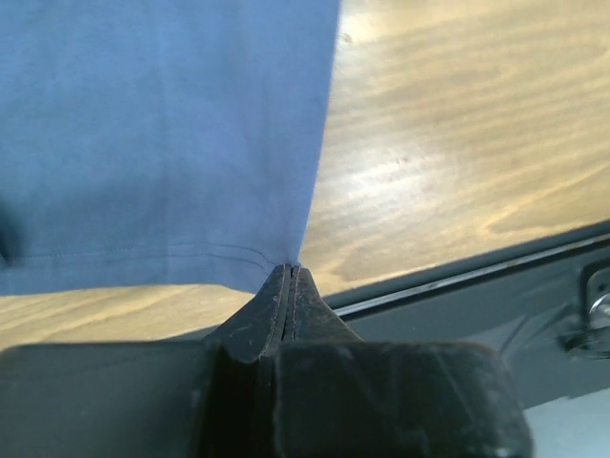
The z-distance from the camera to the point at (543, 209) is 9.8 inches.
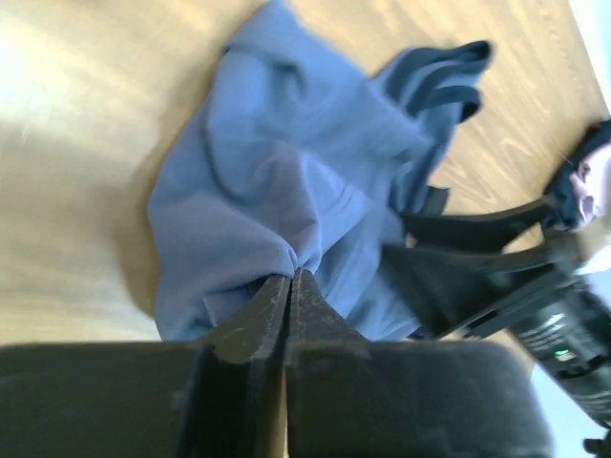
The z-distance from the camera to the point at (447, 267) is 9.6 inches.
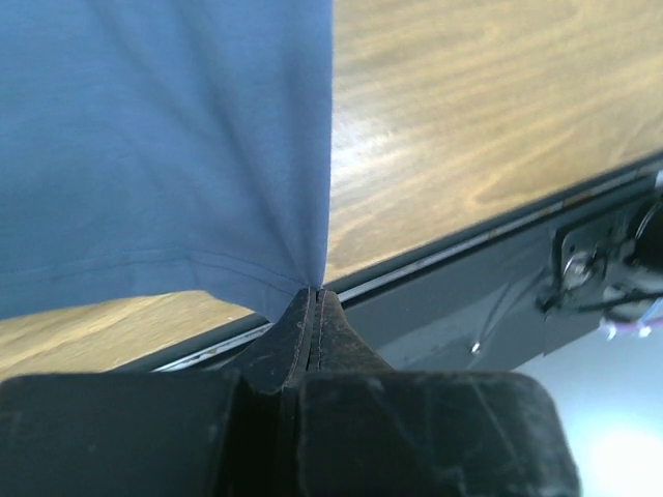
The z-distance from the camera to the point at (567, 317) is 13.4 inches.
